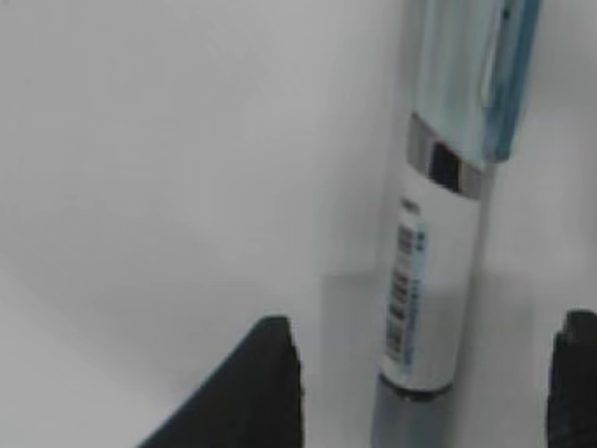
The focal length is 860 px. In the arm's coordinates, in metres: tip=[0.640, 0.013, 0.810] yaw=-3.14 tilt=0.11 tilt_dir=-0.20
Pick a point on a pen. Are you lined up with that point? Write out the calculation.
Pen: at (452, 174)
Where the gripper would land: (423, 315)
Gap right in the picture: about 0.003 m
Gap up in the picture: about 0.022 m
Picture right, in the arm's axes = (cos(yaw), sin(yaw)) = (cos(-3.14), sin(-3.14)) = (-1.000, -0.002)
Picture up, in the arm's axes = (-sin(yaw), cos(yaw)) = (0.002, -1.000)
Move = gap right * picture right + gap up * picture up = 0.003 * (-1.000, -0.002) + 0.022 * (0.002, -1.000) = (-0.003, -0.022) m
Target = tip + move = (0.640, 0.013) + (-0.003, -0.022) = (0.637, -0.009) m
Distance to move = sqrt((-0.003)^2 + (-0.022)^2) = 0.022 m
Lined up (within 0.02 m)? 0.022 >= 0.02, so no
